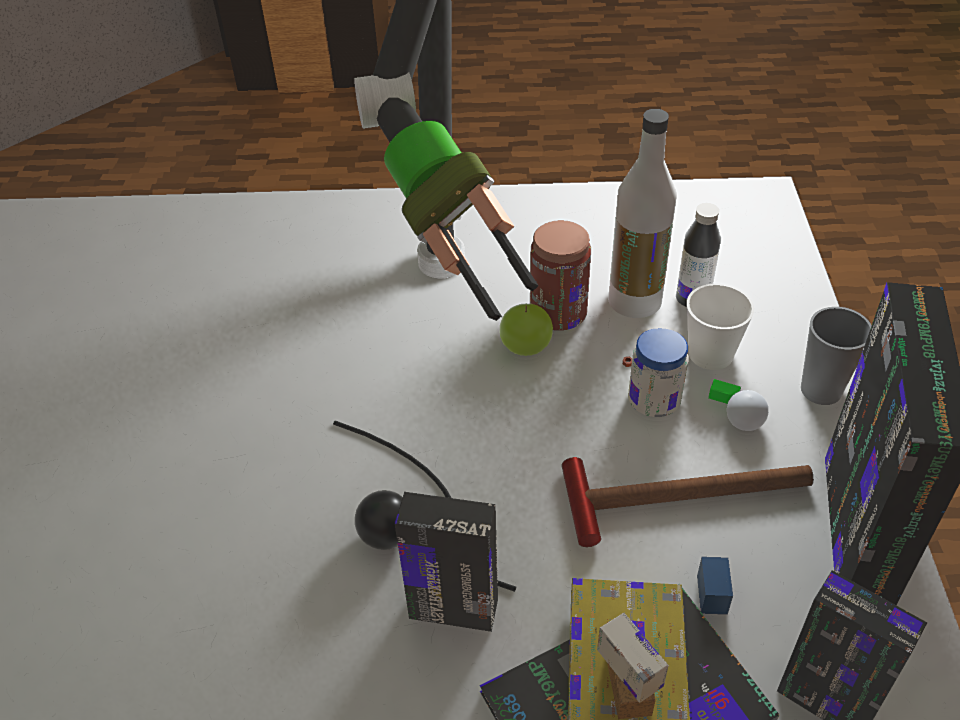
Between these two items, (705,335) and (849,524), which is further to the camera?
(705,335)

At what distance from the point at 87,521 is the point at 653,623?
66.5cm

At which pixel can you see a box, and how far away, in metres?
(896, 442), 0.935 metres

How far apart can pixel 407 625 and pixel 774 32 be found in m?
2.84

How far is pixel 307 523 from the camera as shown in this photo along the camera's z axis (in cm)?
119.1

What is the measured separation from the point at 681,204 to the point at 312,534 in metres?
0.79

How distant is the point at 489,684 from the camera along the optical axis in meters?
1.03

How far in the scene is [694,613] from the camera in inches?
42.58

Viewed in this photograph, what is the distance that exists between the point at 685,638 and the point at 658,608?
1.84 inches

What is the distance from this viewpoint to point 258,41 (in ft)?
10.06

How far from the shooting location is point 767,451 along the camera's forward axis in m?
1.25

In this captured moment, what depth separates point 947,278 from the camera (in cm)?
250.7

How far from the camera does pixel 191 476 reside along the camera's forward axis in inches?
48.94

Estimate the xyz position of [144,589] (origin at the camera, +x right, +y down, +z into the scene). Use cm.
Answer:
(-37.4, 25.6, 113.5)

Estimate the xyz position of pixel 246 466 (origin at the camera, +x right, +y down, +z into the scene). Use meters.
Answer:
(-0.287, 0.131, 1.252)

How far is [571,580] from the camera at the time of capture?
1129 millimetres

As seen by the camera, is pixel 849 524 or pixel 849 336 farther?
pixel 849 336

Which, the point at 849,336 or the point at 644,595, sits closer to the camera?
the point at 644,595
